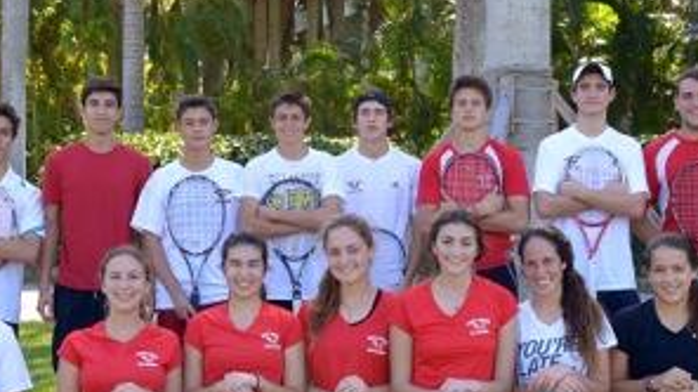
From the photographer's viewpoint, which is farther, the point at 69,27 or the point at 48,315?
the point at 69,27

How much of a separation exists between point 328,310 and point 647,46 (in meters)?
20.5

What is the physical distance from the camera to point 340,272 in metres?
5.93

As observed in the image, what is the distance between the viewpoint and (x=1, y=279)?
6.96 m

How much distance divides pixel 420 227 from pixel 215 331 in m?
1.28

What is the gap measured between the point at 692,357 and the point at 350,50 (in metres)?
24.2

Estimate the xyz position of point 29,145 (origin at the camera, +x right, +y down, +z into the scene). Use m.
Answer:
(-5.76, -0.91, 24.31)

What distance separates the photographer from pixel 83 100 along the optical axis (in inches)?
276

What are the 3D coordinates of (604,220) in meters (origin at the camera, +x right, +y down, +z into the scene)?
(1.27, 0.12, 6.73)

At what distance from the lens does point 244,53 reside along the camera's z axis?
31.6 metres

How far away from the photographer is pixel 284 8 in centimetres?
3458

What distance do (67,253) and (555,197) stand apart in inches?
102

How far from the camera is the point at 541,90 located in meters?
7.99

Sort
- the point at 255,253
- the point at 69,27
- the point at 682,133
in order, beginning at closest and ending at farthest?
the point at 255,253 → the point at 682,133 → the point at 69,27

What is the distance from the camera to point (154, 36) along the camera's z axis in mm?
32150

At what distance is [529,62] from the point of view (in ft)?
26.1

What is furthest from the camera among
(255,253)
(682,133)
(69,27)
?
(69,27)

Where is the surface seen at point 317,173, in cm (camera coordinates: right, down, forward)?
(-17, -12, 706)

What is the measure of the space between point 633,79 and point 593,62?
758 inches

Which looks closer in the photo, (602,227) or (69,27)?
(602,227)

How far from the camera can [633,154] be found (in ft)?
22.1

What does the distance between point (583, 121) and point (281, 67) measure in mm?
25576
